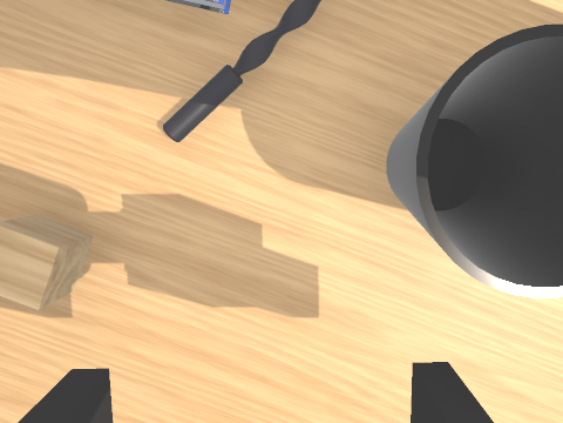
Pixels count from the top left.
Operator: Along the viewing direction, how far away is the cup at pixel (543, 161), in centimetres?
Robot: 15.4cm, roughly.
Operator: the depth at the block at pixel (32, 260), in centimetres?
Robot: Around 18.4cm.
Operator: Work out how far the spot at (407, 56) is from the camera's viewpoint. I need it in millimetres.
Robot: Roughly 194mm from the viewpoint.
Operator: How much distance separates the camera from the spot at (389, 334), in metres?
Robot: The spot at (389, 334) sits about 0.209m away.
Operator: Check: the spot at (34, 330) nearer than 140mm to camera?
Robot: no
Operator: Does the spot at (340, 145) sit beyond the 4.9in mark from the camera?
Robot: yes
